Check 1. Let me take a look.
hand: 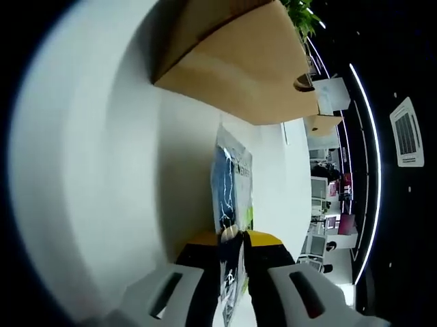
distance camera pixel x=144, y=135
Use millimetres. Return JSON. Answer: {"result_mm": 80}
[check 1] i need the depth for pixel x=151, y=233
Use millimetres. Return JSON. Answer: {"result_mm": 78}
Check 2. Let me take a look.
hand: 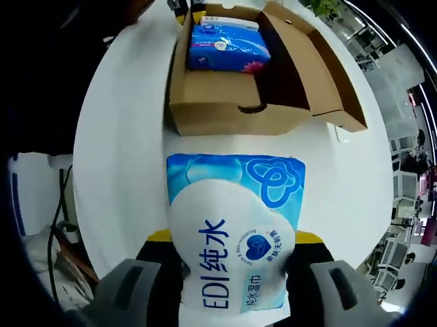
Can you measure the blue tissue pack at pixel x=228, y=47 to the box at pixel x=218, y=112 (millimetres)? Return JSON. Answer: {"result_mm": 138}
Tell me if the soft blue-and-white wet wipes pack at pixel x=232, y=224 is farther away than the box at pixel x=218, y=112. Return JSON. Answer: {"result": false}
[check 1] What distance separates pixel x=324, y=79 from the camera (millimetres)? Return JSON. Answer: {"result_mm": 3648}
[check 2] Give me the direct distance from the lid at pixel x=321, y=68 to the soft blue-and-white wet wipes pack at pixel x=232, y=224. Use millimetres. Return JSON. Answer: {"result_mm": 318}
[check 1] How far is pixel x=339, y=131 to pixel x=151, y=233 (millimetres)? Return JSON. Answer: {"result_mm": 5952}
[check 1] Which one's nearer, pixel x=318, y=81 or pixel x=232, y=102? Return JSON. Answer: {"result": "pixel x=232, y=102"}
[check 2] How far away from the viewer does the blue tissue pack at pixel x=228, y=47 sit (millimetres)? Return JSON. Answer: {"result_mm": 168}
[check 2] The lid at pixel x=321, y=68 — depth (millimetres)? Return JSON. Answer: {"result_mm": 191}
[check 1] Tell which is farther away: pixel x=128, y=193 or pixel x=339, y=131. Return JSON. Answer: {"result": "pixel x=339, y=131"}
